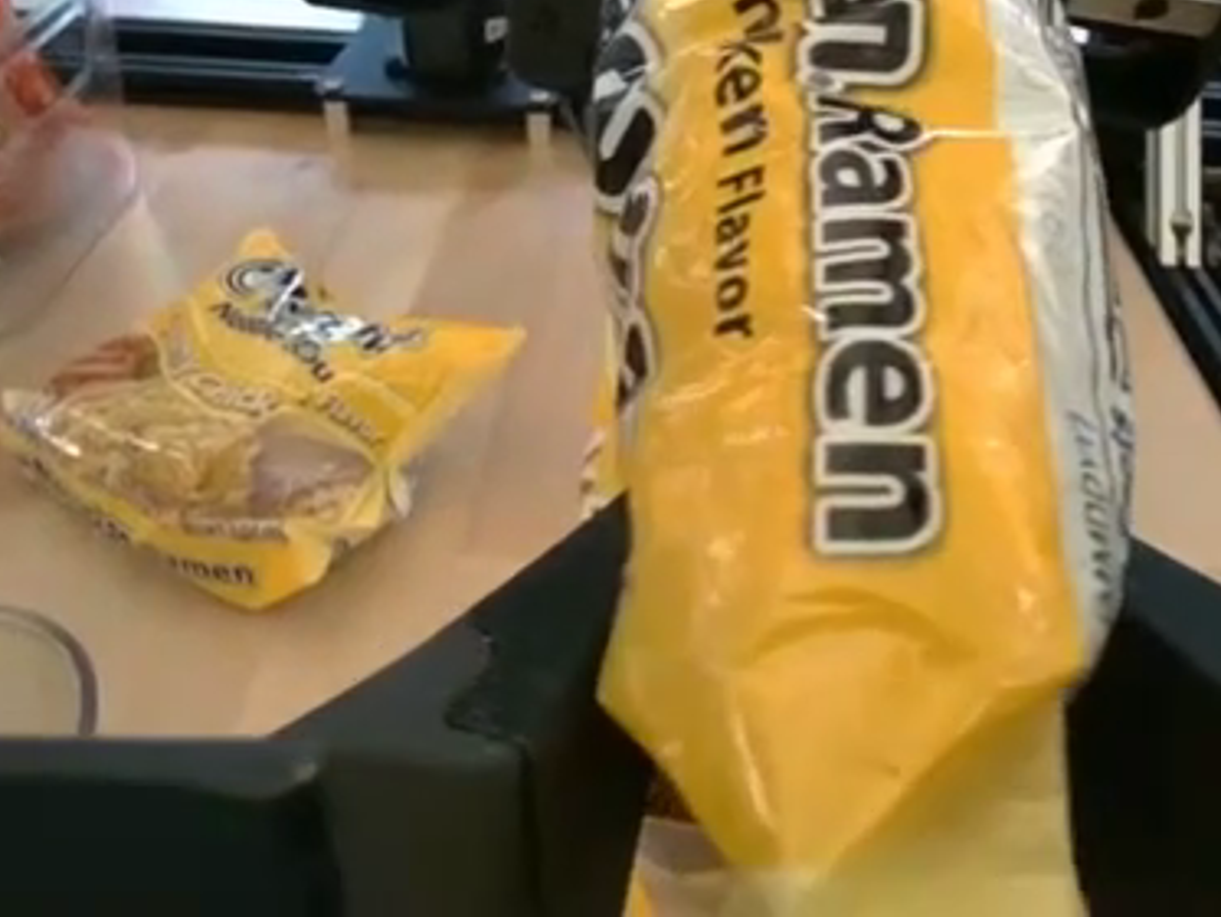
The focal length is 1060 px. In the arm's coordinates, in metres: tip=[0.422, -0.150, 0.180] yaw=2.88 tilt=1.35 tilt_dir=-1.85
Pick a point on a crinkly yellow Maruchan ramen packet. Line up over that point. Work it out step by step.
Crinkly yellow Maruchan ramen packet: pixel (872, 371)
Going straight down, the gripper lands at: (831, 523)
Error right in the image ~ -0.002 m
Error up in the image ~ -0.018 m (measured in the arm's xy plane; from this camera angle, the point appears above the landing spot)
Image right, in the arm's axes = (cos(yaw), sin(yaw)) = (cos(2.88), sin(2.88)) = (-0.966, 0.259)
Image up, in the arm's axes = (-sin(yaw), cos(yaw)) = (-0.259, -0.966)
Move = error right * image right + error up * image up = -0.002 * (-0.966, 0.259) + (-0.018) * (-0.259, -0.966) = (0.007, 0.017) m
New position = tip + move = (0.422, -0.150) + (0.007, 0.017) = (0.429, -0.133) m
Distance to move = sqrt(0.007**2 + 0.017**2) = 0.018 m
Lined up already (within 0.02 m)? 0.018 < 0.02, so yes
